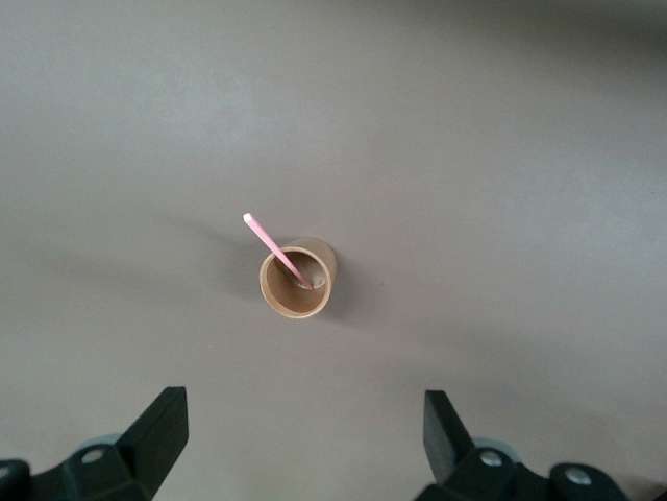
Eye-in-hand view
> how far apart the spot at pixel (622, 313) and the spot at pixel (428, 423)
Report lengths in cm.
55.4 centimetres.
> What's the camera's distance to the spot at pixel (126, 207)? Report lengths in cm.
58.0 centimetres.
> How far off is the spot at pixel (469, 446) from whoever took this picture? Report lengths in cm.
11.5 centimetres.
